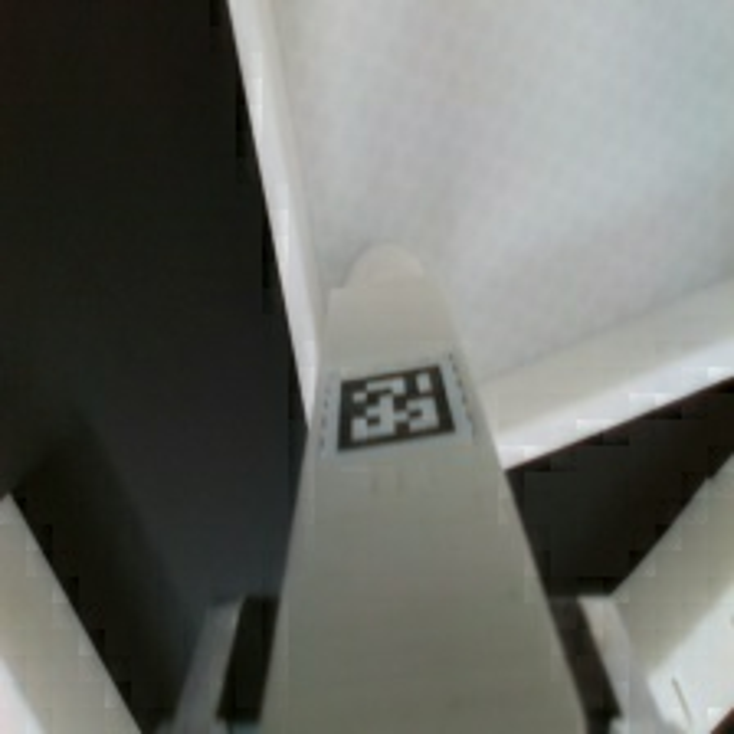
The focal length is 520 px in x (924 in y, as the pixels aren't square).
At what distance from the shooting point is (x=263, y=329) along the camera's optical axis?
0.593 ft

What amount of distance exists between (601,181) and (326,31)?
9.3 centimetres

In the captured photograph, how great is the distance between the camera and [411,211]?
0.17 metres

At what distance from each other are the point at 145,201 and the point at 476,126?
0.367 feet

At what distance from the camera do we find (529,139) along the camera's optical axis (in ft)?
0.55

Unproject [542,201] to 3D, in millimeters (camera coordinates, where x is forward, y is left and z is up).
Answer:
(171, -56, 30)

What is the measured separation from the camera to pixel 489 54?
165 mm

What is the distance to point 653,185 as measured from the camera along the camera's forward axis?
16.9 centimetres

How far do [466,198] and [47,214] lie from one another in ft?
0.47

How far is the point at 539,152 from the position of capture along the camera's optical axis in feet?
0.55

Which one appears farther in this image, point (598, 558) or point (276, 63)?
point (598, 558)

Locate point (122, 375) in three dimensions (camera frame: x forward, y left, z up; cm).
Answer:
(18.5, 8.9, -0.3)

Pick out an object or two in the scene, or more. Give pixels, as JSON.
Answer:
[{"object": "leg", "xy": [401, 525]}]

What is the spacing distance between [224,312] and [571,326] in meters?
0.12

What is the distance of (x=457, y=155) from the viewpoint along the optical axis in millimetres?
169

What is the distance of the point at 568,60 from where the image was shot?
164 mm

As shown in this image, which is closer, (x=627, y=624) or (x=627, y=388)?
(x=627, y=388)

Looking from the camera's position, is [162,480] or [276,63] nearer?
[276,63]
